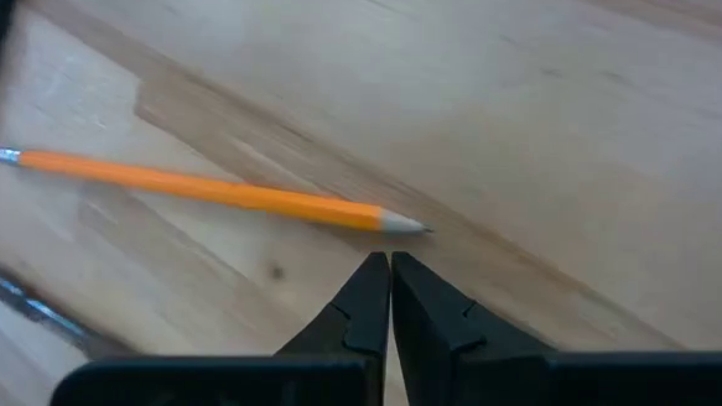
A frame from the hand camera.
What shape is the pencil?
Long and thin, with a pointed tip.

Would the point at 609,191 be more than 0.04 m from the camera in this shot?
yes

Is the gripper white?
No, it's black.

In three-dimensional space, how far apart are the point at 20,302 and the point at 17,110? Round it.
approx. 0.09 m

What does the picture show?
An orange pencil lies on a wooden surface near the tips of a black gripper, with part of a dark, shiny object at the lower left.

